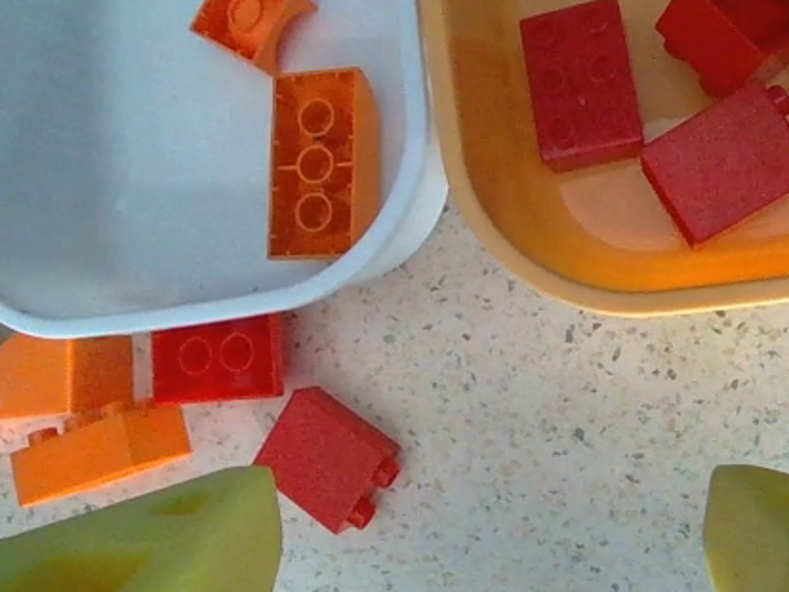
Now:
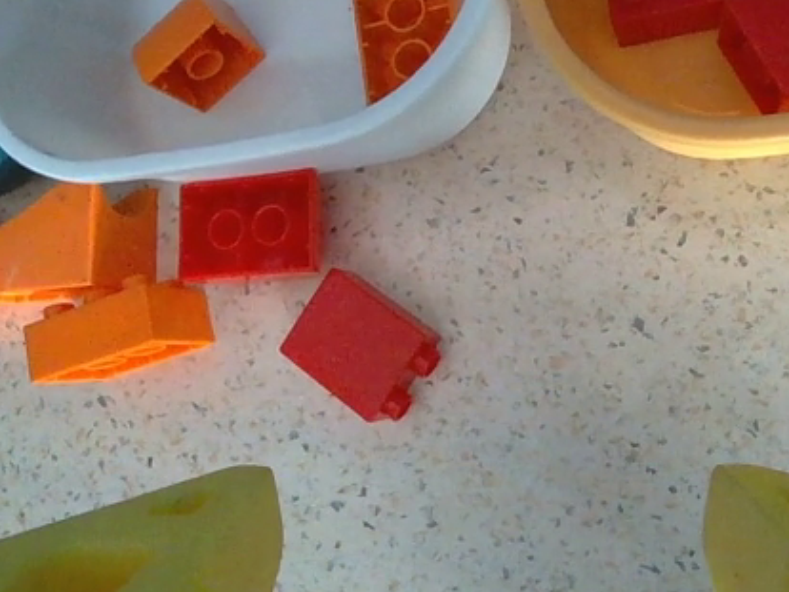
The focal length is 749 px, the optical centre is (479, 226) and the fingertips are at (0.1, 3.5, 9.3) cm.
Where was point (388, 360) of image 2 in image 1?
[351, 472]
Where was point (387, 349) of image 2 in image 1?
[351, 462]
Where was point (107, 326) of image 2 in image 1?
[89, 451]
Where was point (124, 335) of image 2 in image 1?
[105, 460]
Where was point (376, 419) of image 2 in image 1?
[343, 529]
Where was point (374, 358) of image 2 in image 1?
[339, 471]
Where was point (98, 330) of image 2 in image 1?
[80, 455]
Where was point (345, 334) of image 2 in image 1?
[311, 449]
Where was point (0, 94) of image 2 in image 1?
out of view
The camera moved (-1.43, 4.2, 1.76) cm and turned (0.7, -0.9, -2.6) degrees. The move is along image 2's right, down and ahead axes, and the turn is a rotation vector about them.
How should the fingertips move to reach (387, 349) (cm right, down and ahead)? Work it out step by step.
In image 1: (351, 462)
Lens distortion: small
With the camera's turn undone = (351, 462) rotated by (-0.7, 0.9, 2.6) degrees = (352, 466)
Parallax in y = 466 - 349 = 117 px
Pixels from centre = 466 - 226 = 240 px
Depth = (focal length * move down - pixels from centre * move ahead) / parallax = (749 * 4.2 - 240 * 1.76) / 117 = (3145.8 - 422.4) / 117 = 2723.4 / 117 = 23.3 cm
Right of the camera = (x - centre x) * depth / focal length = (387 - 479) * 23.3 / 749 = -2.9 cm
Down from the camera = (y - centre y) * depth / focal length = (349 - 226) * 23.3 / 749 = 3.8 cm
Offset = (right, down, depth) - fingertips = (-2.9, 3.8, 23.3) - (0.1, 3.5, 9.3) = (-3.0, 0.3, 14.0) cm
Would closing now pinch that exact spot? no
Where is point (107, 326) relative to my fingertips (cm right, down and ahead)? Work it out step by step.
In image 1: (89, 451)
Lens distortion: small
With the camera's turn undone = (89, 451) rotated by (-0.7, 0.9, 2.6) degrees = (93, 442)
Parallax in y = 442 - 326 = 116 px
Pixels from centre = 442 - 226 = 216 px
Depth = (focal length * move down - pixels from centre * move ahead) / parallax = (749 * 4.2 - 216 * 1.76) / 116 = (3145.8 - 380.16) / 116 = 2765.64 / 116 = 23.8 cm
Right of the camera = (x - centre x) * depth / focal length = (107 - 479) * 23.8 / 749 = -11.8 cm
Down from the camera = (y - centre y) * depth / focal length = (326 - 226) * 23.8 / 749 = 3.2 cm
Offset = (right, down, depth) - fingertips = (-11.8, 3.2, 23.8) - (0.1, 3.5, 9.3) = (-11.9, -0.3, 14.5) cm
Would closing now pinch that exact spot? no
